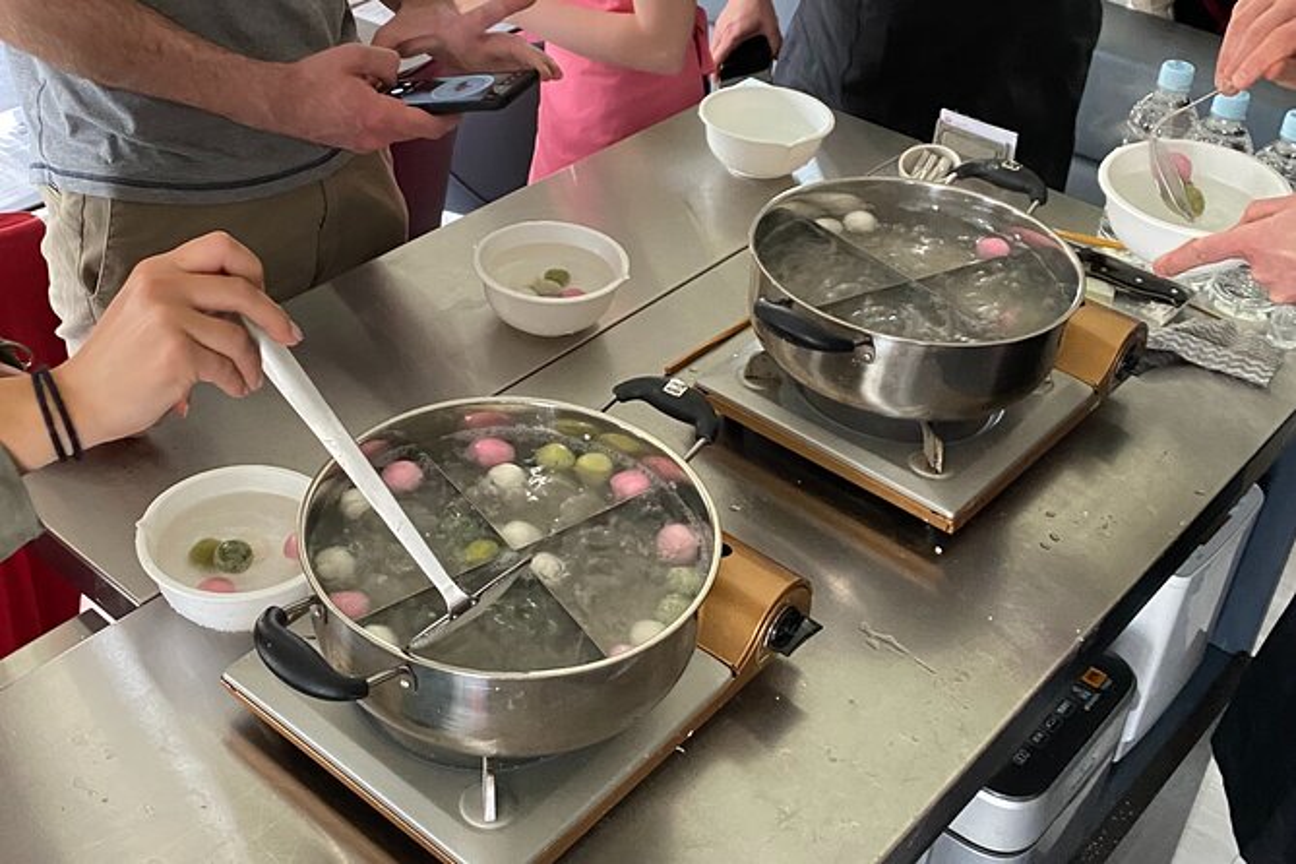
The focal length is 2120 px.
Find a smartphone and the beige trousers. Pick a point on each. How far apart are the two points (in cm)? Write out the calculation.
Smartphone: at (463, 92), depth ≈ 201.9 cm
Beige trousers: at (262, 227), depth ≈ 213.8 cm
Offset across the image ≈ 24.4 cm
Depth offset = 213.8 − 201.9 = 11.9 cm
Total distance = √(offset across the image² + depth offset²) = √(24.4² + 11.9²) = 27.1 cm
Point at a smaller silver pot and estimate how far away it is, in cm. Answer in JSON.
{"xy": [897, 357], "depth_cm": 170.9}
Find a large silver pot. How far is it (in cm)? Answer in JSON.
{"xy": [477, 694], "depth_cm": 145.9}
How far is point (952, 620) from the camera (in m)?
1.721
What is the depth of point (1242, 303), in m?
2.063
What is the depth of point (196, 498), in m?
1.740
